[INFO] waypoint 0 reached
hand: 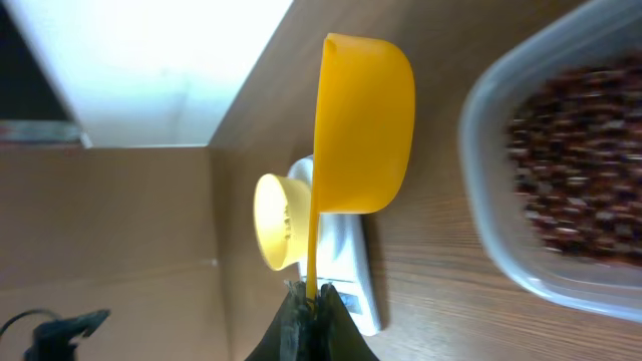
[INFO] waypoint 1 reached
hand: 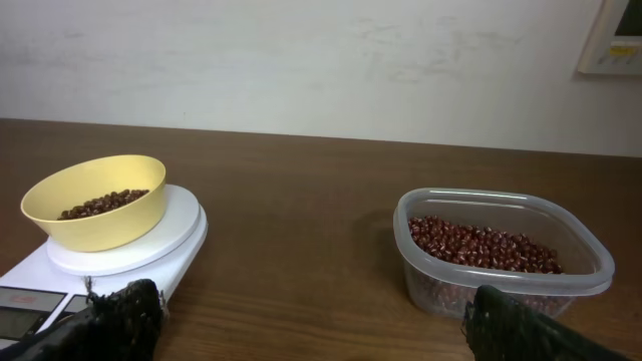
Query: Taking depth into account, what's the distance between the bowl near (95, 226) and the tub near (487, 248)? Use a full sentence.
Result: Taking depth into account, the bowl near (95, 226) and the tub near (487, 248) are 0.351 m apart.
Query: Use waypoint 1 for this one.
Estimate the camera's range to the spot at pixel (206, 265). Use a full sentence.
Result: The depth of the spot at pixel (206, 265) is 0.335 m.
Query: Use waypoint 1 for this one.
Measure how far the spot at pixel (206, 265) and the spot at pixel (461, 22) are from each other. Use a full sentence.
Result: A string stretched from the spot at pixel (206, 265) to the spot at pixel (461, 22) would measure 0.504 m.
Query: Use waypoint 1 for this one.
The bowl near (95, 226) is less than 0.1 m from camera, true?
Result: nope
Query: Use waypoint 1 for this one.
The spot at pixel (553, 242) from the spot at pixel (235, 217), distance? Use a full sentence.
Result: The estimated distance from the spot at pixel (235, 217) to the spot at pixel (553, 242) is 0.339 m.
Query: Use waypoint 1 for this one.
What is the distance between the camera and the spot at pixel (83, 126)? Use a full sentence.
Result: Measured from the camera, the spot at pixel (83, 126) is 0.662 m away.
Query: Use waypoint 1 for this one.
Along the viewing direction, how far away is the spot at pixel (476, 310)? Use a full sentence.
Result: The range from the camera to the spot at pixel (476, 310) is 0.092 m.
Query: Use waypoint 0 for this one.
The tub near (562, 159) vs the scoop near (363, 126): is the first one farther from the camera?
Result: yep
